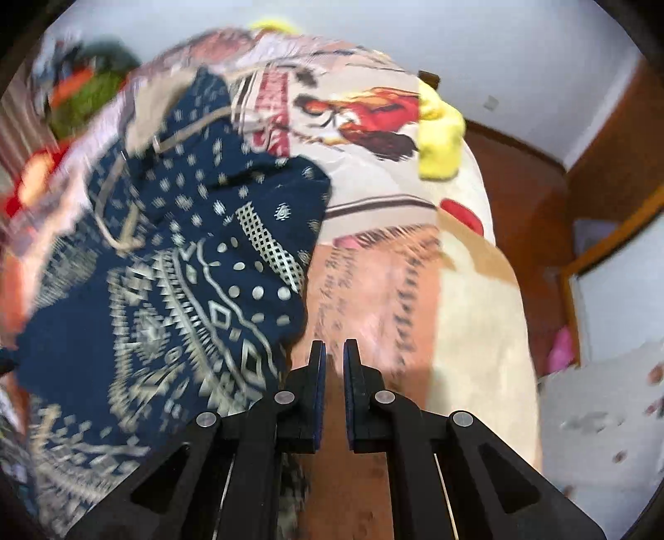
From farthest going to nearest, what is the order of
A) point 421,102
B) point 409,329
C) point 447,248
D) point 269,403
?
point 421,102
point 447,248
point 409,329
point 269,403

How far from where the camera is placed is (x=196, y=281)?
15.9cm

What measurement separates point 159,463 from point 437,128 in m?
0.401

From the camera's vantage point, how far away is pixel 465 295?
6.33 inches

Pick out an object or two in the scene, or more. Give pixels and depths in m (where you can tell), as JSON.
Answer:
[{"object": "printed blanket", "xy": [373, 290], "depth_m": 0.158}, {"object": "beige drawstring cord", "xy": [125, 232]}]

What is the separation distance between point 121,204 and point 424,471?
0.347 m

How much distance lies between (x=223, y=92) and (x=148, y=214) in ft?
0.530

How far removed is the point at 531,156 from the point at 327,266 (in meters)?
1.971

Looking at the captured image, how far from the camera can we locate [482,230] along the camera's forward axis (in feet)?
1.026

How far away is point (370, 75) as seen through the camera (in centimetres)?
31.6

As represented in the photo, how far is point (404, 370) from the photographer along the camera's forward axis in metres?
0.138

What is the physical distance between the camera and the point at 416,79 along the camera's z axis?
1.082 ft

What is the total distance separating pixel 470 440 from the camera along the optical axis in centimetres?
5.3

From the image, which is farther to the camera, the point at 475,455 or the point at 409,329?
the point at 409,329

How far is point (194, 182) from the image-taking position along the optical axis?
197 mm

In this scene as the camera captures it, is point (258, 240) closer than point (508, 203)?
Yes

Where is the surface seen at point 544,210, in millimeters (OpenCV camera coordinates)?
(1189, -397, 1042)

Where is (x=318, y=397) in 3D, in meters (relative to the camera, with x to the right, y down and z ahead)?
(-0.006, 0.040, 0.081)
